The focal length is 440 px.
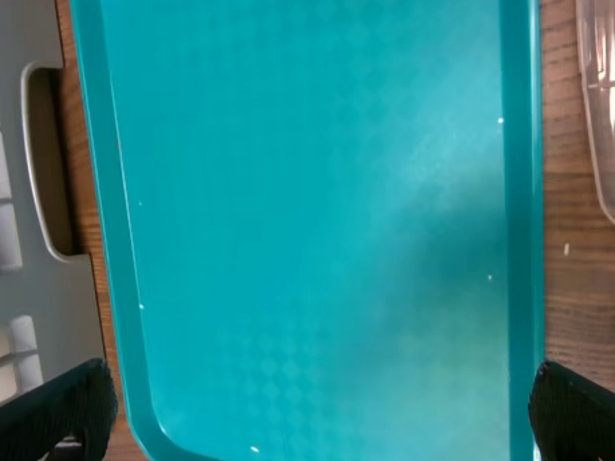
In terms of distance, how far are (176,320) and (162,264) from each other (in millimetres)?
44

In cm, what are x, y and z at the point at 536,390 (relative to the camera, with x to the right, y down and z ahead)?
(4.9, 3.5, 9.2)

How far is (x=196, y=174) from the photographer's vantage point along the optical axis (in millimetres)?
307

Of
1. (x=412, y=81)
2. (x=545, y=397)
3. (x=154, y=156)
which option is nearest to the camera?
(x=545, y=397)

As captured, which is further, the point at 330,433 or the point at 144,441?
the point at 144,441

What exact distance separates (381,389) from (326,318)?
55 mm

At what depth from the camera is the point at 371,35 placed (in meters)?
0.236

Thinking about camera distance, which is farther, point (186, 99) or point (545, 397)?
point (186, 99)

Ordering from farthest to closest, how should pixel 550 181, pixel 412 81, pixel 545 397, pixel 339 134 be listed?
pixel 339 134, pixel 412 81, pixel 550 181, pixel 545 397

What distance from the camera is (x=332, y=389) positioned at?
28.3 centimetres

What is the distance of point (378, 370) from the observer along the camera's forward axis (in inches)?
10.48

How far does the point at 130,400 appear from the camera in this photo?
355 mm

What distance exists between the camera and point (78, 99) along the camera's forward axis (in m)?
0.353

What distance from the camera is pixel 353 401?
10.92 inches

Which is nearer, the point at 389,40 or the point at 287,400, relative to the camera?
the point at 389,40

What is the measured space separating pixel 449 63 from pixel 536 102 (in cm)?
4.8

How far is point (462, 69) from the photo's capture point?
0.218 meters

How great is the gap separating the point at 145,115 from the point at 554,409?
1.024 ft

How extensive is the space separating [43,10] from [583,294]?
1.376 ft

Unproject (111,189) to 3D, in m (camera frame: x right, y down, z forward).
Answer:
(-0.151, -0.032, 0.338)

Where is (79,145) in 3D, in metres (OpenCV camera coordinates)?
(-0.187, -0.070, 0.361)

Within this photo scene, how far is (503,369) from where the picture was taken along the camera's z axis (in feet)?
0.760

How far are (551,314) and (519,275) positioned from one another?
2.6cm
